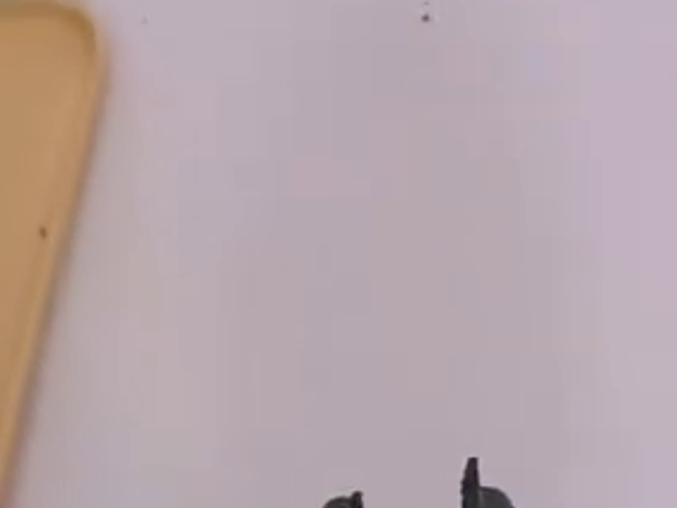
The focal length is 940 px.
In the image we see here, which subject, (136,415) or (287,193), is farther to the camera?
(287,193)

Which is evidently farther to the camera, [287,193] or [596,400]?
[287,193]

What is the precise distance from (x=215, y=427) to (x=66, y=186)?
9.9 centimetres

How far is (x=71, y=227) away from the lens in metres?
0.310

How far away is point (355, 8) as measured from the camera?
363mm

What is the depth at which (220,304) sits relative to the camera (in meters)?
0.291

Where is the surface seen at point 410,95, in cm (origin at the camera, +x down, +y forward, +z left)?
(-5.7, 33.7, -2.6)

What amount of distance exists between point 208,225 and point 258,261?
0.023m

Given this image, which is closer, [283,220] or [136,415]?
[136,415]

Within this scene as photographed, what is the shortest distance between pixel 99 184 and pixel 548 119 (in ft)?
0.511

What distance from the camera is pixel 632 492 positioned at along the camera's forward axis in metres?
0.253

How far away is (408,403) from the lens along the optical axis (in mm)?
271

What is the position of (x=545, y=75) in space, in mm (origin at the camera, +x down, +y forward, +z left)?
(-65, 338, -76)

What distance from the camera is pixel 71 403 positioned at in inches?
10.84

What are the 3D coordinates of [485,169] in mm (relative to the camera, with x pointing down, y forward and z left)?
(-29, 316, -50)

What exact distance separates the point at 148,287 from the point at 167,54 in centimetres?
10.3

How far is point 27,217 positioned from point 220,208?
6.1cm

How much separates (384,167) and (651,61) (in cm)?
11.2

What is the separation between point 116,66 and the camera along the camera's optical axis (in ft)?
1.152

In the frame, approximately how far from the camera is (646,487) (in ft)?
0.832

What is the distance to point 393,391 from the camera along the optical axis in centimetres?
27.3
